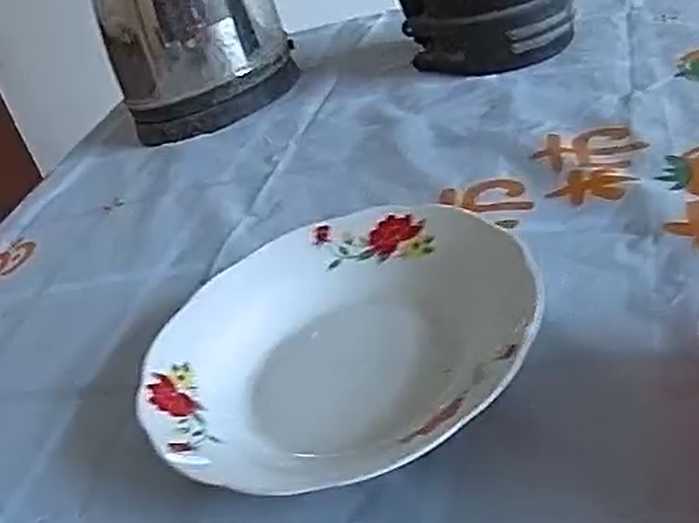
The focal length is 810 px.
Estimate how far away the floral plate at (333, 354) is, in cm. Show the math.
True size ≈ 17.3 cm
Edges: (164, 457), (519, 243)
Apparent size = √((519 - 164)² + (457 - 243)²) = 415 px
Distance from the camera = focal length × true size / apparent size = 810 × 17.3 / 415 = 33.8 cm
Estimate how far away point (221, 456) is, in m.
0.302
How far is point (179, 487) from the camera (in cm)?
32.2
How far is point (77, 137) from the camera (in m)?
2.281
